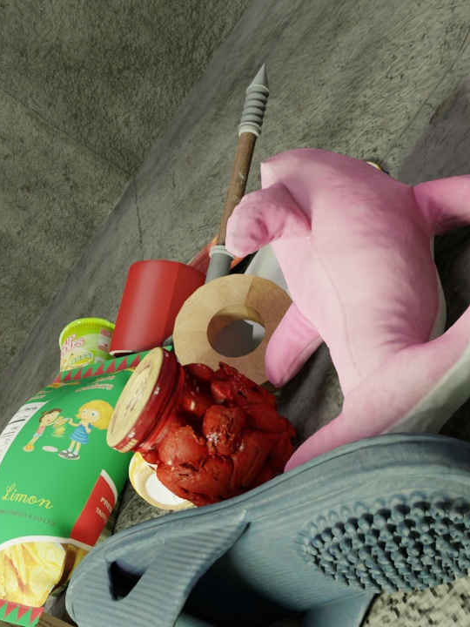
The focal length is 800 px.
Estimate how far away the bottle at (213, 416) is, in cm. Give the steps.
Opposite edges: (133, 372), (281, 474)
True size ≈ 11.6 cm
Apparent size = √((281 - 133)² + (474 - 372)²) = 180 px
Depth = focal length × true size / apparent size = 800 × 11.6 / 180 = 51.6 cm
